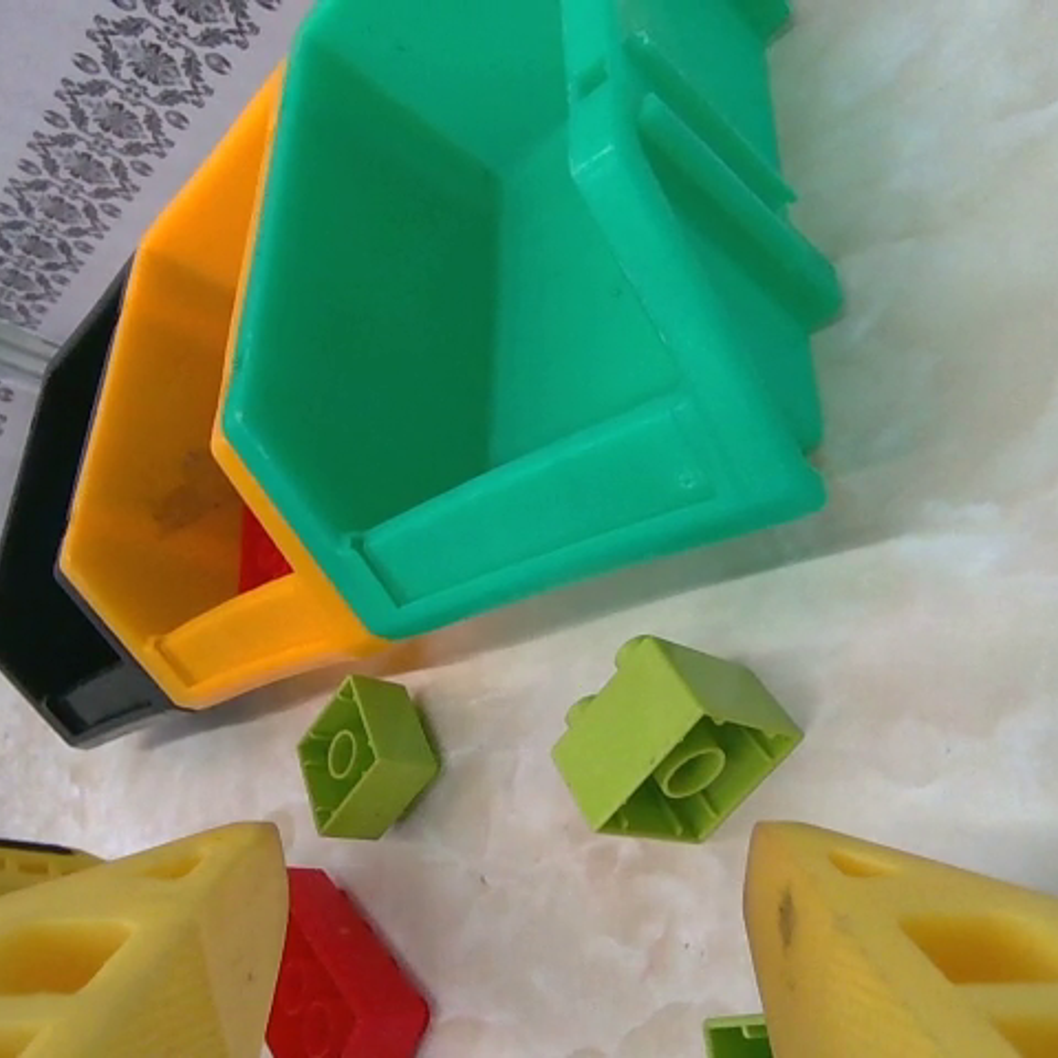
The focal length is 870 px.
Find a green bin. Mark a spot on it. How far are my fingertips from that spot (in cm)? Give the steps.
Where the fingertips would meet: at (517, 866), depth ≈ 9.3 cm
Green bin: at (512, 309), depth ≈ 26.6 cm
Forward = object depth - fingertip depth = 26.6 - 9.3 = 17.3 cm
Right of the fingertips ≈ 0.0 cm
Down from the fingertips ≈ -10.5 cm
Distance = √(forward² + right² + down²) = √(17.3² + 0.0² + (-10.5)²) = 20.2 cm
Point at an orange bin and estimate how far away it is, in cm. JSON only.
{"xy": [170, 508], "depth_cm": 30.8}
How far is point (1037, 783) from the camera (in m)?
0.131
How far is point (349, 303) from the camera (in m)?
0.226
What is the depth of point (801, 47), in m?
0.213
